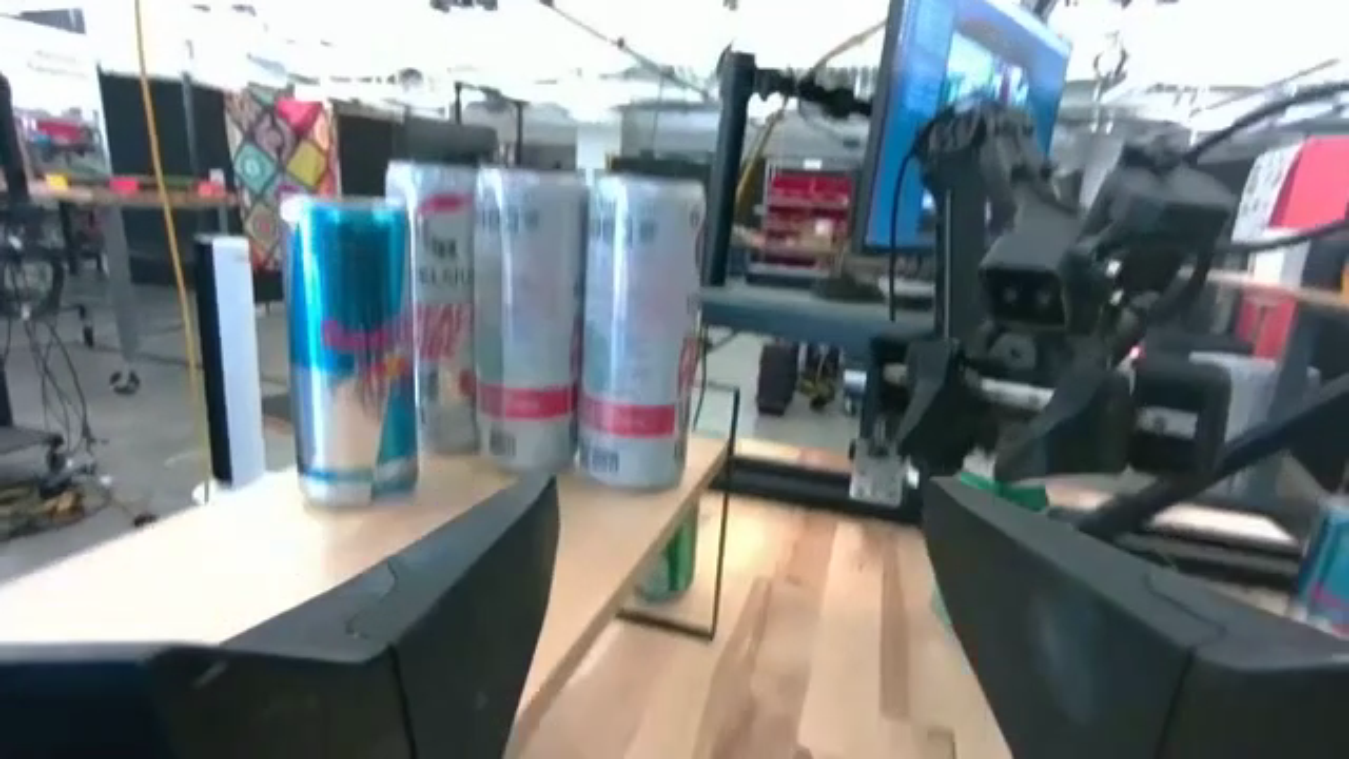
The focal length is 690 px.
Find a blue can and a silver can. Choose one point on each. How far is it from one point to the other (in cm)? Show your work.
Blue can: at (348, 256), depth ≈ 28.3 cm
Silver can: at (433, 188), depth ≈ 34.0 cm
Offset in the image plane ≈ 4.7 cm
Depth offset = 34.0 − 28.3 = 5.7 cm
Straight-line distance = √(offset in the image plane² + depth offset²) = √(4.7² + 5.7²) = 7.4 cm
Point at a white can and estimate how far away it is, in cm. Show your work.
Pixel: (639, 361)
Edge pixels: (632, 485), (648, 180)
Span in pixels = √((648 − 632)² + (485 − 180)²) = 305 px
Physical span ≈ 14.7 cm
Depth = focal length × physical span / span in pixels = 690 × 14.7 / 305 = 33.3 cm
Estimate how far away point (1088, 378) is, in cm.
33.7
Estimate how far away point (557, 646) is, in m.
0.227
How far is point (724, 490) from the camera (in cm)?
71.6
